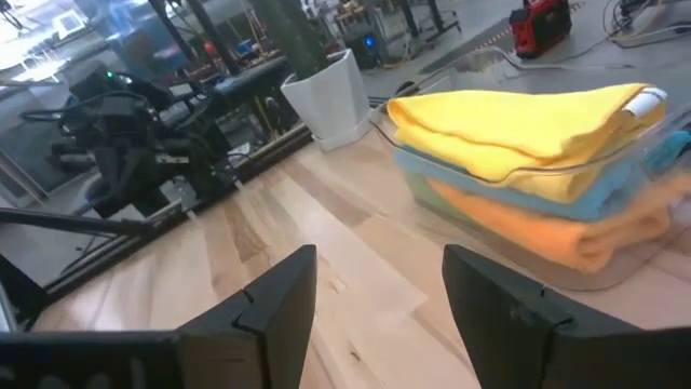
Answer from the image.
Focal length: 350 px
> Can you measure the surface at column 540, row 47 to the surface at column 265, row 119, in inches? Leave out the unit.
110.7
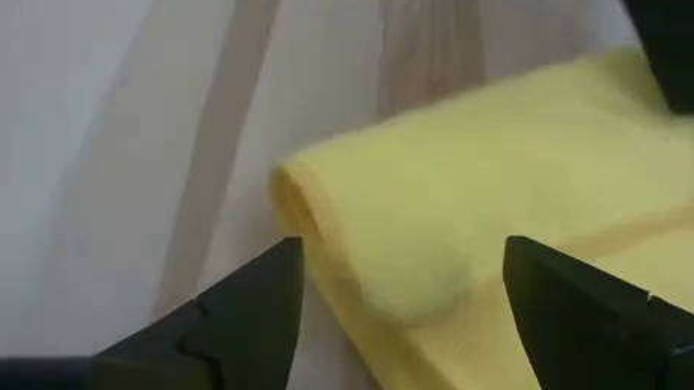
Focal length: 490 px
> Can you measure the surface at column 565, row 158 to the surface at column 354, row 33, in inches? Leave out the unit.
3.7
